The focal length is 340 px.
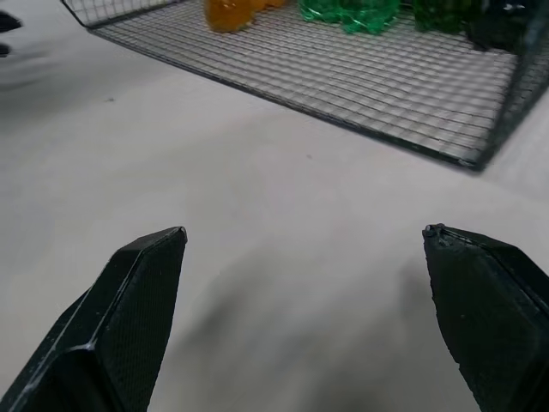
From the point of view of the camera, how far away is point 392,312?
0.121m

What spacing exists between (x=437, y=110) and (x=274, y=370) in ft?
0.625

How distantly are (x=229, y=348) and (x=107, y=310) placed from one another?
67 mm

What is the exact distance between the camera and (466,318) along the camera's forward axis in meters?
0.076

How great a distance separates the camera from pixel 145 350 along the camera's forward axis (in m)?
0.071

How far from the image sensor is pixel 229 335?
122 millimetres

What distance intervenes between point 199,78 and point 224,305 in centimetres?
22.0

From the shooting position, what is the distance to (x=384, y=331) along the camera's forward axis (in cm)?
11.7

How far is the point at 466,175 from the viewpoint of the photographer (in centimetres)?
17.3

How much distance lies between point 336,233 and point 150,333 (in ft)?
0.318

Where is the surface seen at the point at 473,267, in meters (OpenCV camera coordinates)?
(0.045, 0.014, 0.075)

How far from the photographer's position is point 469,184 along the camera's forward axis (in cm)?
16.8

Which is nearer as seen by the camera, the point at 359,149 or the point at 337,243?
the point at 337,243

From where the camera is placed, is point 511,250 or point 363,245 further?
point 363,245

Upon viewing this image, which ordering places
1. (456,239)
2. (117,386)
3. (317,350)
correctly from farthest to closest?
1. (317,350)
2. (456,239)
3. (117,386)

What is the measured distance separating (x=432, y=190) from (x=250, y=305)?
0.348ft

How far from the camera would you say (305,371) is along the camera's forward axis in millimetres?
111

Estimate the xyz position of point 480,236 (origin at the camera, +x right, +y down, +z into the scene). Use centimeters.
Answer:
(5.1, 0.8, 8.2)

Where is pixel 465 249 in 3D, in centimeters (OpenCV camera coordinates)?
(4.5, 1.0, 7.8)

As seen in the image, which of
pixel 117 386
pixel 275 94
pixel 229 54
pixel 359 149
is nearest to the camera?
pixel 117 386

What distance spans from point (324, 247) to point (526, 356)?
3.55 inches

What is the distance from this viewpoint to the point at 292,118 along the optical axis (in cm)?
22.5
